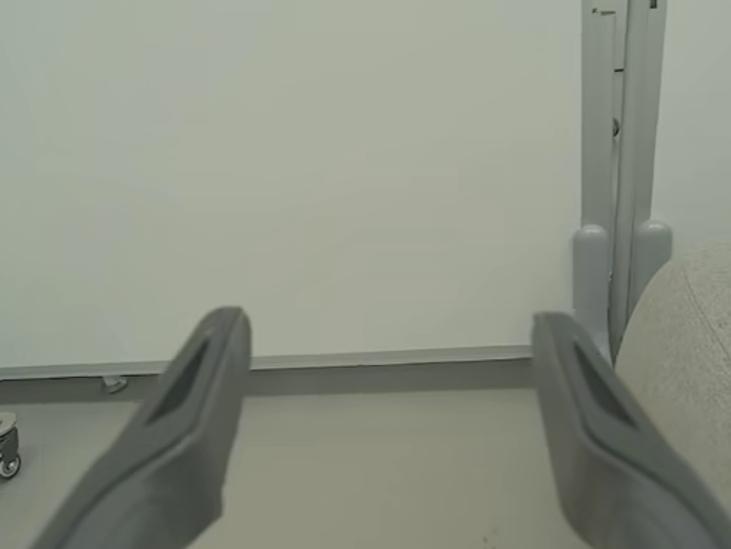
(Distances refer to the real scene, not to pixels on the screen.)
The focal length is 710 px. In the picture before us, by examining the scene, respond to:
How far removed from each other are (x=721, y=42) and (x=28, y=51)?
0.736m

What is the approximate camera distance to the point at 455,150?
77.9 cm

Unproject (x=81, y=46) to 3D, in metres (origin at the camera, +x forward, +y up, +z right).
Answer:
(0.771, 0.252, -0.315)

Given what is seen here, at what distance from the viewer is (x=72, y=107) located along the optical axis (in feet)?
2.637

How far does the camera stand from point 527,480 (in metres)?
0.776

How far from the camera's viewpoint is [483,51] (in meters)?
0.729

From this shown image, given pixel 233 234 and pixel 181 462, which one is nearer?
pixel 181 462

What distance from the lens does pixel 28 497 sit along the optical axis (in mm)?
869

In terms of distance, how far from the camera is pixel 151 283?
0.901 meters

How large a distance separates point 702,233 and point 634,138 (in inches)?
5.42

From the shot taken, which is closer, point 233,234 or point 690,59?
point 690,59

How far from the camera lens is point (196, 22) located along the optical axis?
29.40 inches

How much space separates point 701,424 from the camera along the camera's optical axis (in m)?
0.397

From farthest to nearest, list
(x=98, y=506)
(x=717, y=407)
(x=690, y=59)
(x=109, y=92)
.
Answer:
(x=109, y=92)
(x=690, y=59)
(x=717, y=407)
(x=98, y=506)

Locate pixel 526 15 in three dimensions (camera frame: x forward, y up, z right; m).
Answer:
(0.708, 0.261, 0.161)

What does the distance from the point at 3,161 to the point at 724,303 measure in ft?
2.598

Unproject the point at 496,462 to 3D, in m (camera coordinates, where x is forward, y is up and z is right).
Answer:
(0.809, -0.216, 0.149)

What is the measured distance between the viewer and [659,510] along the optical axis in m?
0.074

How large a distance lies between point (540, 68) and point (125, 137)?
471mm

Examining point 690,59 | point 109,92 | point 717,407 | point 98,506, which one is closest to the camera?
point 98,506

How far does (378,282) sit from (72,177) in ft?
1.285

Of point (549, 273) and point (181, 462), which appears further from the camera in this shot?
point (549, 273)

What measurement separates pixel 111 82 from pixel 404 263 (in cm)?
39.4
